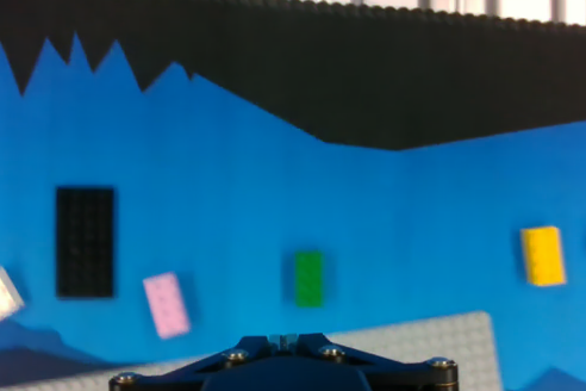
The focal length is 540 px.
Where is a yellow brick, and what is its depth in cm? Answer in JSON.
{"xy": [542, 247], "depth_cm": 31.0}
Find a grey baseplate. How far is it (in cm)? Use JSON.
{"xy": [455, 337], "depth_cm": 31.5}
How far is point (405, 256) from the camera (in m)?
0.317
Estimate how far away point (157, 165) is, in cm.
31.4
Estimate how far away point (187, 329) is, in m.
0.314
